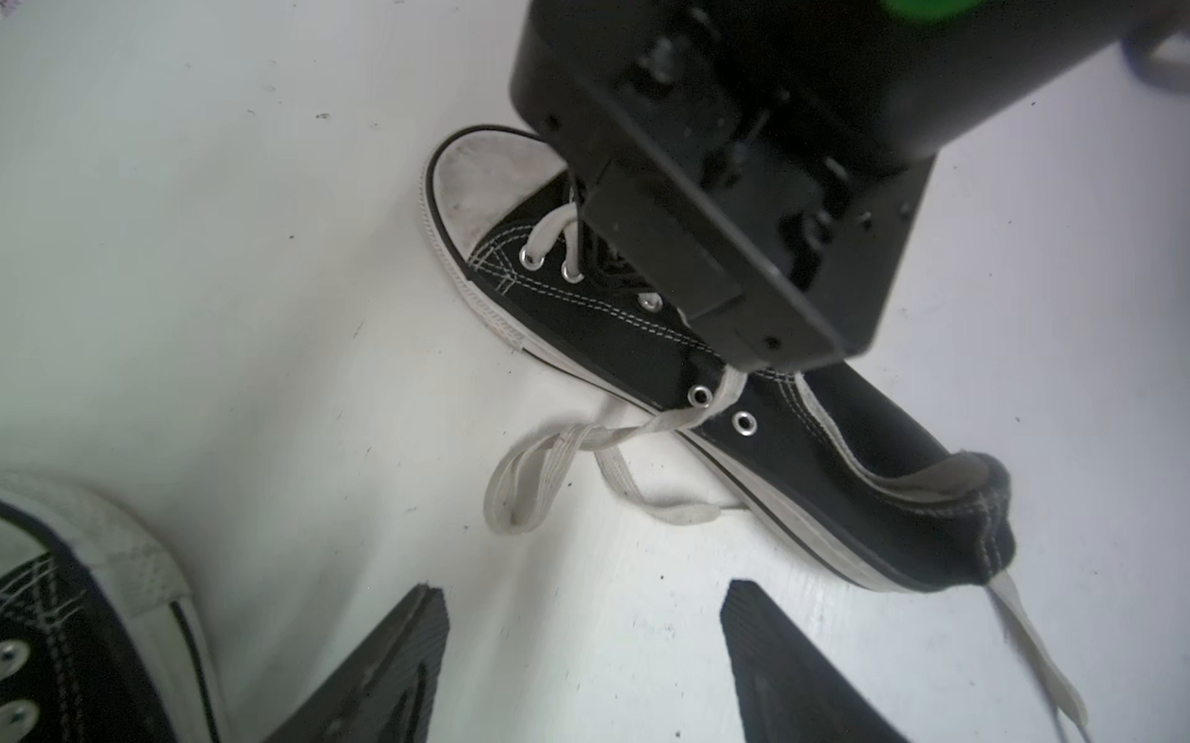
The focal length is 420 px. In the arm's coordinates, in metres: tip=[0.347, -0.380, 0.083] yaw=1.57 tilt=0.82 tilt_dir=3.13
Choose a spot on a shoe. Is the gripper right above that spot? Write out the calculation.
Shoe: at (105, 661)
Going straight down, the gripper lands at: (585, 572)
Offset right in the picture ≈ -0.136 m
Offset up in the picture ≈ -0.018 m
Picture right, in the arm's axes = (cos(yaw), sin(yaw)) = (cos(1.57), sin(1.57)) = (0.001, 1.000)
Picture up, in the arm's axes = (-sin(yaw), cos(yaw)) = (-1.000, 0.001)
Move = offset right × picture right + offset up × picture up = -0.136 × (0.001, 1.000) + (-0.018) × (-1.000, 0.001) = (0.018, -0.136) m
New position = tip + move = (0.347, -0.380) + (0.018, -0.136) = (0.365, -0.516) m
Distance to move = √(0.018² + (-0.136)²) = 0.137 m
Lined up (within 0.02 m)? 0.137 ≥ 0.02, so no
